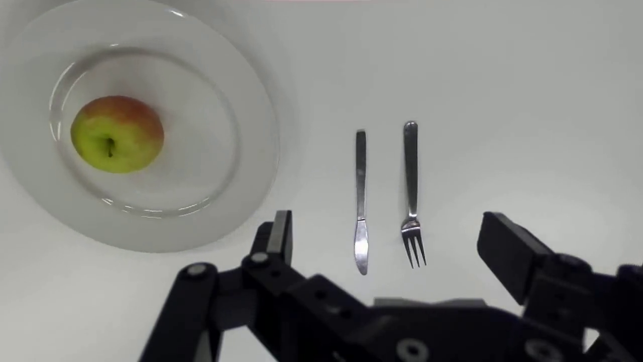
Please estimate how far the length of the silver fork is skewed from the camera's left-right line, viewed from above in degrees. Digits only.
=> 81
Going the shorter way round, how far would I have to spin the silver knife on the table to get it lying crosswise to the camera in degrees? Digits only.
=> 87
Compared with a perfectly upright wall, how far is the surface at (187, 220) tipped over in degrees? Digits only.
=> 67
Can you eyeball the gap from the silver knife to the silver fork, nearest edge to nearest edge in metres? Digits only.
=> 0.046
